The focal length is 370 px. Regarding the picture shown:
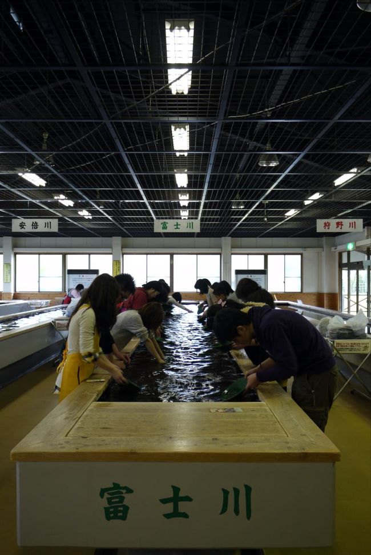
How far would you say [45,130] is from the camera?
6.09m

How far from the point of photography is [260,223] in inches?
581

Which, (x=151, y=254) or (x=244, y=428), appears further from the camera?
(x=151, y=254)

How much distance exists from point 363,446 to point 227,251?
1461cm

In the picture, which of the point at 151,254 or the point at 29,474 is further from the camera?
the point at 151,254

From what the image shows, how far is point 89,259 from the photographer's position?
60.5 feet

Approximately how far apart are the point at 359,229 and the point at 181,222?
518 centimetres

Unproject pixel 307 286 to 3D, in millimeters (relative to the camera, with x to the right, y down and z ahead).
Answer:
(5870, 438, 17859)

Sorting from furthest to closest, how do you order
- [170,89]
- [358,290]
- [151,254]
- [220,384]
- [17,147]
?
1. [151,254]
2. [358,290]
3. [17,147]
4. [170,89]
5. [220,384]

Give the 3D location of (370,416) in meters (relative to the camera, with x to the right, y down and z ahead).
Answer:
(2.18, 1.64, 4.39)

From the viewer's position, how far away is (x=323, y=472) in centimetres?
158

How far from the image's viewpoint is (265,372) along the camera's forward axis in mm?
2201

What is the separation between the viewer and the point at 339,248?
55.3 feet

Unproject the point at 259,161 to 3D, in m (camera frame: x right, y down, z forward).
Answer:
(1.43, -2.25, 7.22)

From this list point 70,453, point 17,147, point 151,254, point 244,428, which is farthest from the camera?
point 151,254

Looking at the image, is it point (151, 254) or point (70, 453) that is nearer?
point (70, 453)

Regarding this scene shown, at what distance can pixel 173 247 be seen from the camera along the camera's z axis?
18141mm

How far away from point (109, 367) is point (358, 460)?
2.41 metres

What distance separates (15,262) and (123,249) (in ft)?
17.6

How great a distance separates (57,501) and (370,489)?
241 cm

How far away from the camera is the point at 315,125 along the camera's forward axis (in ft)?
19.1

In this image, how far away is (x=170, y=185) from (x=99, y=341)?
7.34 metres

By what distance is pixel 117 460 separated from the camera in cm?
158
